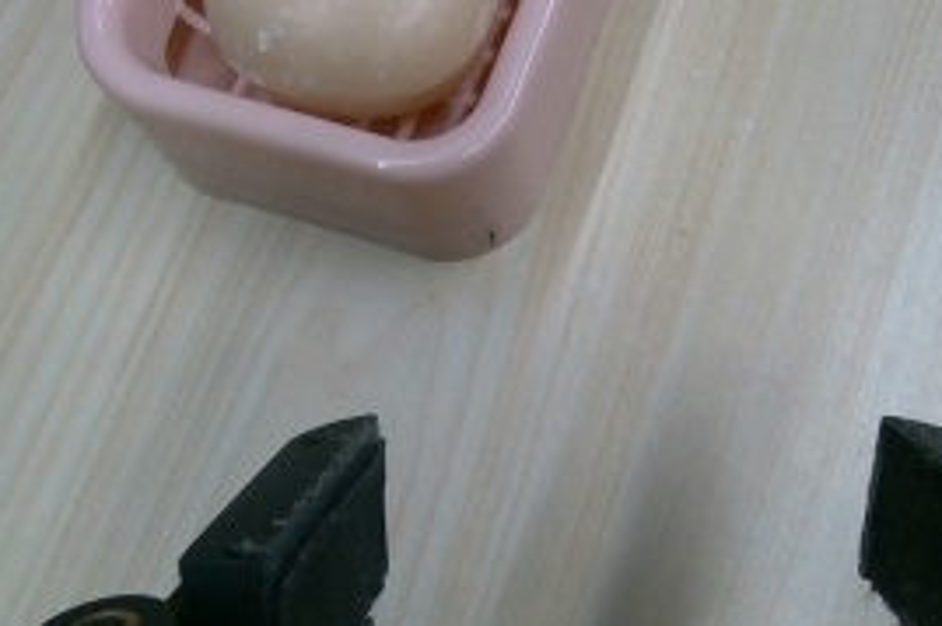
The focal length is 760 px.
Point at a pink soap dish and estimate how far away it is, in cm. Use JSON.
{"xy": [421, 183], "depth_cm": 13.0}
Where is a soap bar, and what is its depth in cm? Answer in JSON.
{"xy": [355, 61], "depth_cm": 12.9}
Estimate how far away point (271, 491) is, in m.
0.076
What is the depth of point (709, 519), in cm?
14.9
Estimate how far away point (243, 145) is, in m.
0.136
